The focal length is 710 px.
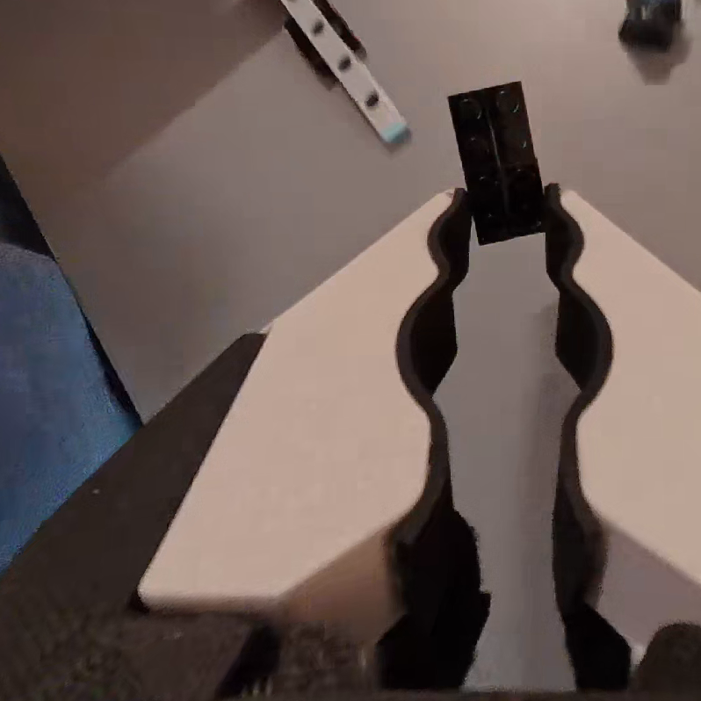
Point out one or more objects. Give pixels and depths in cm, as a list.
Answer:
- small black brick [498,163]: 14.2 cm

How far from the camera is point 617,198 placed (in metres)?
0.18

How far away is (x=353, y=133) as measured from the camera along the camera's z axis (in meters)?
0.22

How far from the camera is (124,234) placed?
256 millimetres

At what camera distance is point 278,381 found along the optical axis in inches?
3.57

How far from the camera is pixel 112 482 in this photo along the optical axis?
82mm

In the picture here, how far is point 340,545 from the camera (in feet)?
0.23
